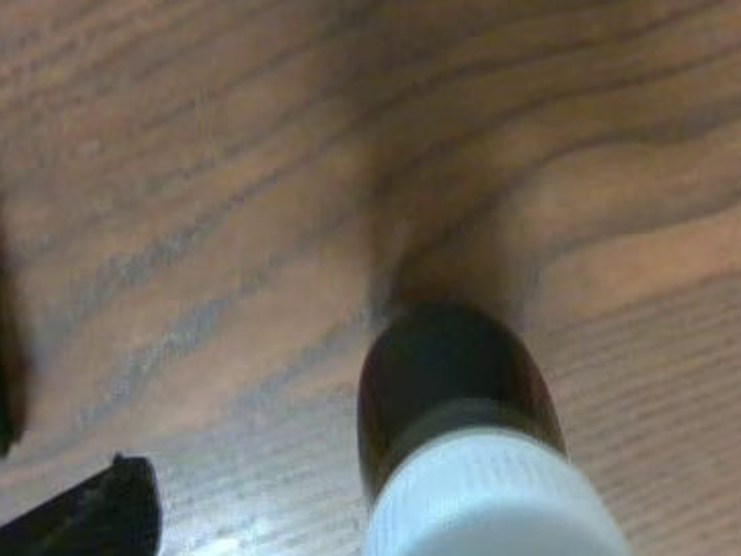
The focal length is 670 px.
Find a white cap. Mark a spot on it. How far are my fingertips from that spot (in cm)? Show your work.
Where the fingertips would meet: at (450, 516), depth ≈ 9.5 cm
White cap: at (495, 554), depth ≈ 6.5 cm
Ahead = object depth - fingertip depth = 6.5 - 9.5 = -3.0 cm
Right of the fingertips ≈ 0.5 cm
Down from the fingertips ≈ -0.7 cm
Straight-line distance = √(ahead² + right² + down²) = √((-3.0)² + 0.5² + (-0.7)²) = 3.1 cm
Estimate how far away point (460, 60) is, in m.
0.171
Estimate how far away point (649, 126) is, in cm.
17.4
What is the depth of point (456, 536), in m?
0.065
